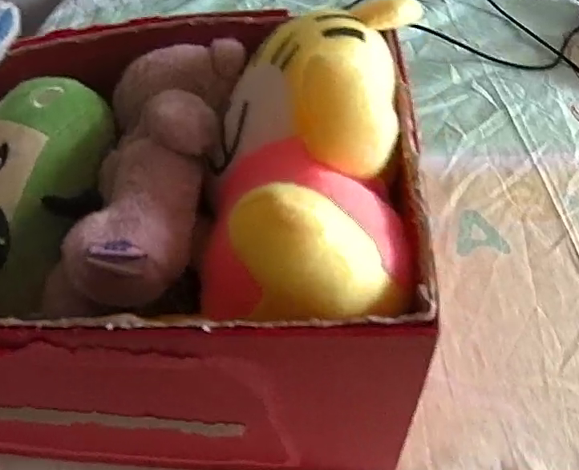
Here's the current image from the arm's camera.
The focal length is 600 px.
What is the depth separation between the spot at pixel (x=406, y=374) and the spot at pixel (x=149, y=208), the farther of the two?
Approximately 35mm.
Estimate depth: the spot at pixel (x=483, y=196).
Approximately 391mm.
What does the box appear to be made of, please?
Cardboard
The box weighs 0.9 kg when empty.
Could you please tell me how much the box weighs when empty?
0.9 kg
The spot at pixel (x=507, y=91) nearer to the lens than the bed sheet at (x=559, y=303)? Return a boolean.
False
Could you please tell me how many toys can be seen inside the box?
There are three toys visible inside the box.
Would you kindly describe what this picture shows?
A red open box holding green, brownish-pink, and yellow and pink plush toys sits on a pale, wrinkled patterned cloth, with a dark cable behind it.
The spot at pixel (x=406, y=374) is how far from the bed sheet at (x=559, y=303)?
Approximately 187mm.
